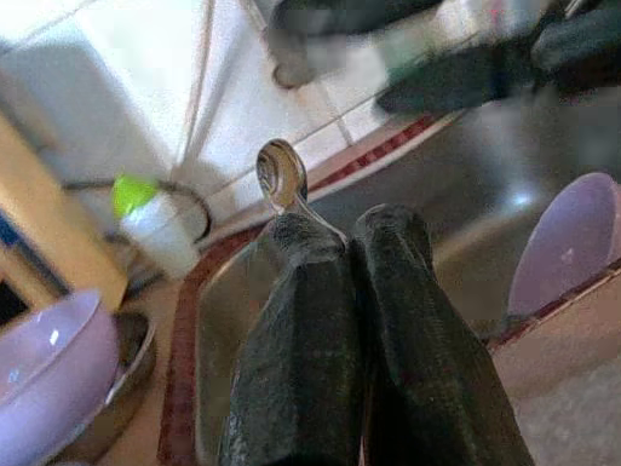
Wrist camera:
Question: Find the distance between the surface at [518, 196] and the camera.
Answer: 52.5 centimetres

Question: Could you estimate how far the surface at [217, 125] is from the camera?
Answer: 54.9 centimetres

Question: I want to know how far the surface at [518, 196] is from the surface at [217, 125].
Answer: 34.1 centimetres

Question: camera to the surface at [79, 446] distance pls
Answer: 27.0 centimetres

